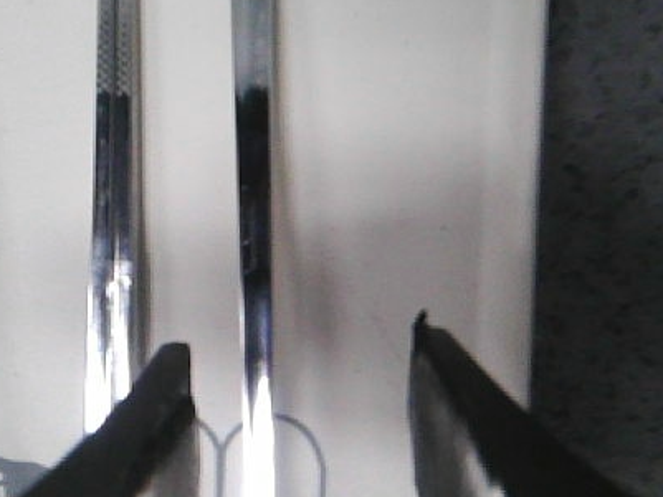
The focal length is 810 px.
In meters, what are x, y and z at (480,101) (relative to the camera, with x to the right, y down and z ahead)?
(0.031, -0.030, 0.167)

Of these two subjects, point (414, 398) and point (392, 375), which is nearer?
point (414, 398)

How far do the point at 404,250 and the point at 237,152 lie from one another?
1.61 inches

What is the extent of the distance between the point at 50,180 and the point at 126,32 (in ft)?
0.121

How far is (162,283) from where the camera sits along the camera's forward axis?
0.584 feet

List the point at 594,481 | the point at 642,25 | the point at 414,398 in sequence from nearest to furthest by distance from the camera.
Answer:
the point at 594,481
the point at 414,398
the point at 642,25

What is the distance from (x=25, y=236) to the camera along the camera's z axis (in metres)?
0.179

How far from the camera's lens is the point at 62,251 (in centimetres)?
17.8

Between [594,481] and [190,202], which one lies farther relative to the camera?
[190,202]

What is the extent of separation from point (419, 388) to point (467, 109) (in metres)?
0.077

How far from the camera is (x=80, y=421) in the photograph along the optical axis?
18.3 centimetres

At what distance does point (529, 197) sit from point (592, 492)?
3.90 inches

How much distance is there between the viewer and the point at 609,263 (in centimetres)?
17.1

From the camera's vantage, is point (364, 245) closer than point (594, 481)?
No

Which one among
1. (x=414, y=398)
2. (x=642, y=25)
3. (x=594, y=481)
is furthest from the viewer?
(x=642, y=25)

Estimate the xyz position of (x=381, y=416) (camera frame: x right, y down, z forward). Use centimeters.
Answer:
(1.0, 3.5, 17.7)

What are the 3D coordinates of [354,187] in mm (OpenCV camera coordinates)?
(5, -13, 172)

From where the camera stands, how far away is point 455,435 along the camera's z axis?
89mm

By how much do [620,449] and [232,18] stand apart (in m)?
0.120

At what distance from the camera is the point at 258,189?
17.3cm

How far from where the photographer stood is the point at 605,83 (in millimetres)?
167

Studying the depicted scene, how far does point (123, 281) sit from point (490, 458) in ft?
0.372

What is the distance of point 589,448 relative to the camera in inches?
6.92
